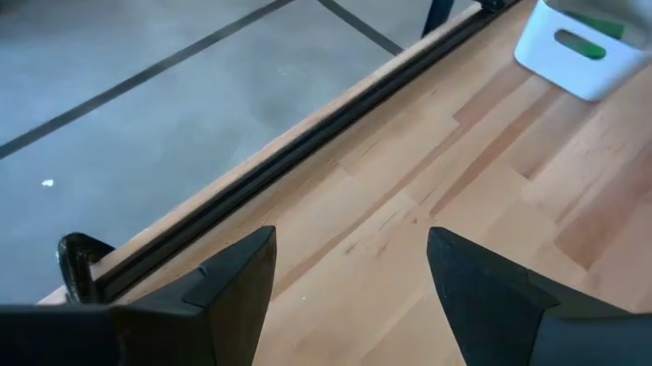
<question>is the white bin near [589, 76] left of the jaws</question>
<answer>No.</answer>
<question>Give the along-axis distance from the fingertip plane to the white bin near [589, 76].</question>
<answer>Looks like 0.313 metres.</answer>
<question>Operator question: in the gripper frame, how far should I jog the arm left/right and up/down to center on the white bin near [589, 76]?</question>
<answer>Shift 0.298 metres to the right and 0.046 metres up.</answer>
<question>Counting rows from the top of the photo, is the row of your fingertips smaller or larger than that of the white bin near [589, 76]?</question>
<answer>The row number is larger for the fingertips.</answer>
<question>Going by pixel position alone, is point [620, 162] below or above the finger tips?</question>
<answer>Point [620, 162] appears above the finger tips in the picture.</answer>
